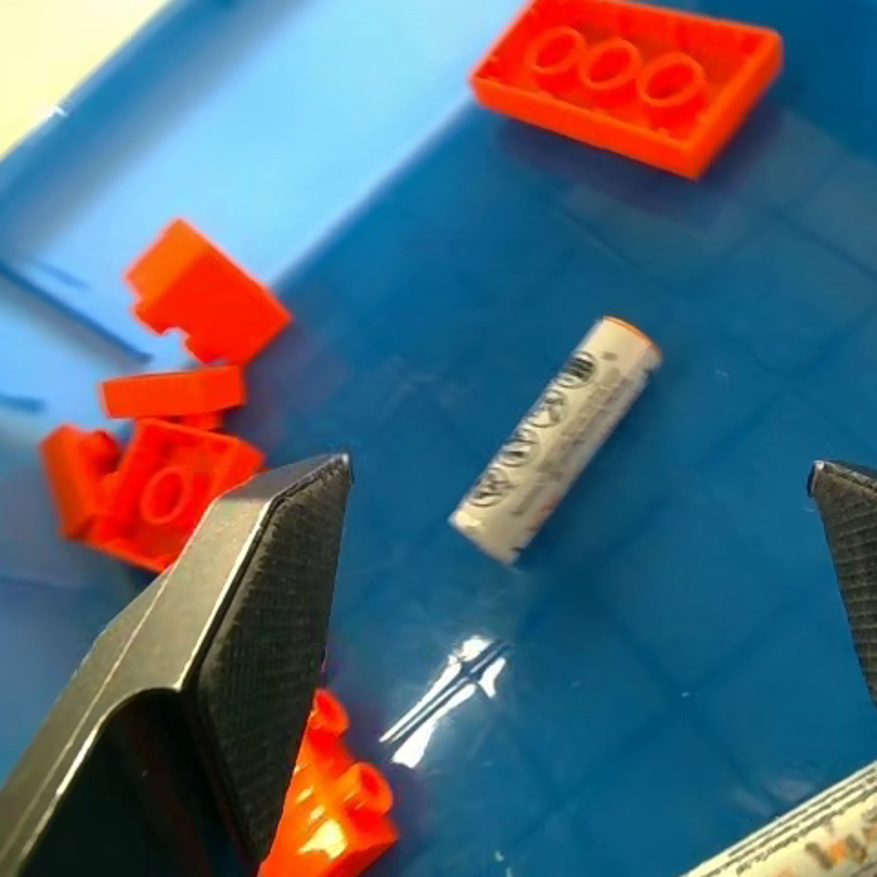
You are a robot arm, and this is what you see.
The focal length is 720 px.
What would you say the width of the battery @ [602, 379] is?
0.014 m
